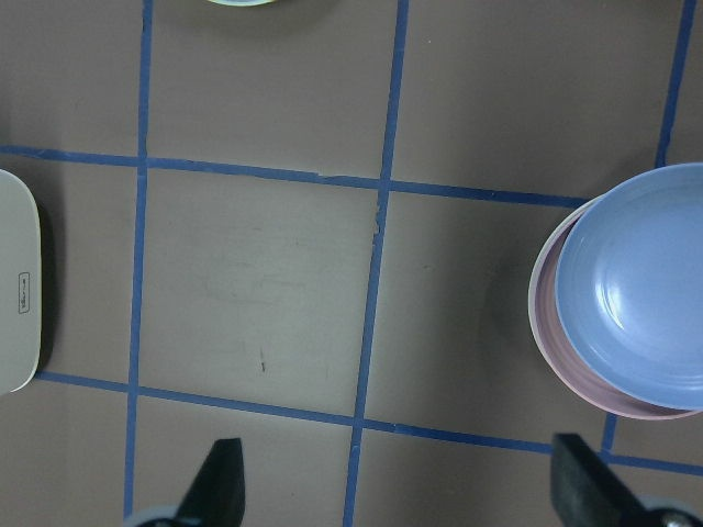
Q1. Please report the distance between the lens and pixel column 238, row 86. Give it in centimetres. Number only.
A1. 48.6

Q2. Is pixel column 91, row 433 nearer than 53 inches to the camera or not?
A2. Yes.

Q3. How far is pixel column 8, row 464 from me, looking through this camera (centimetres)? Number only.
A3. 57.1

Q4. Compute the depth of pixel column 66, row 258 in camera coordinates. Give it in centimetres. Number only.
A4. 52.9

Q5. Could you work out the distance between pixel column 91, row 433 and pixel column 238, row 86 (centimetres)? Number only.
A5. 40.1

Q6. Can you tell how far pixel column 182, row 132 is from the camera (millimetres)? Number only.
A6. 498

